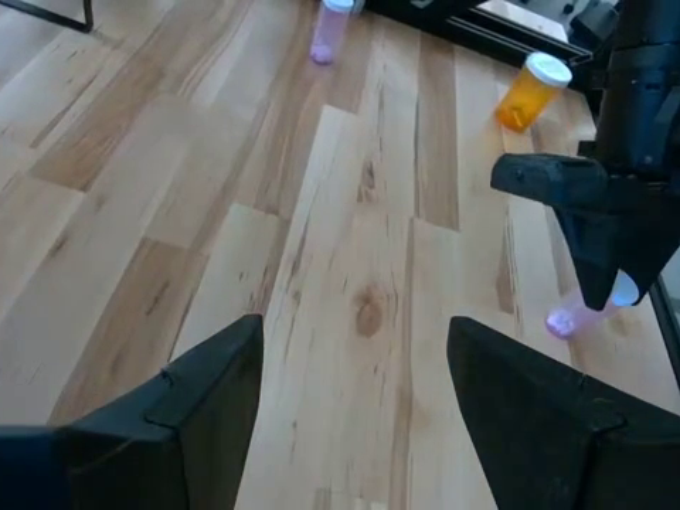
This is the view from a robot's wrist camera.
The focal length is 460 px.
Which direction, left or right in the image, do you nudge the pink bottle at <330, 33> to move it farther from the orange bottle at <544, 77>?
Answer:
left
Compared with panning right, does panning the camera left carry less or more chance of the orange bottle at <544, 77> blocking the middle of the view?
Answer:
less
